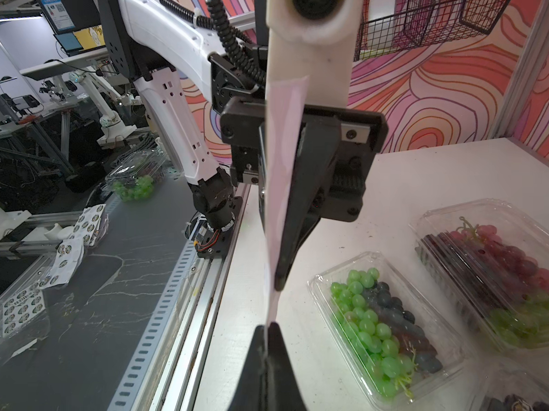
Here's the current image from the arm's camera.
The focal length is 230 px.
What's the distance to the red-green grape box at (507, 271) from the camera position in cm? Use a full sentence.
=> From the viewpoint of this photo, the red-green grape box at (507, 271) is 32.4 cm away.
Which one's nearer, point (169, 273) or point (138, 32)? Use a full sentence.
=> Of the two, point (169, 273) and point (138, 32), the one nearest the camera is point (138, 32).
How far does the camera sit from point (38, 290) in cm? Use a full sentence.
=> From where the picture was taken, point (38, 290) is about 53.0 cm away.
Pick the farther one: point (120, 305) or point (154, 43). Use a full sentence.
=> Comparing point (154, 43) and point (120, 305), the more distant object is point (120, 305).
what is distance between point (535, 188) and the red-green grape box at (507, 271)
[cm] Use a full sentence.
=> Measured point to point, point (535, 188) and the red-green grape box at (507, 271) are 30.7 cm apart.
How far from the camera would you say point (535, 188) is in cm? Use a full sentence.
=> Point (535, 188) sits 49.7 cm from the camera.
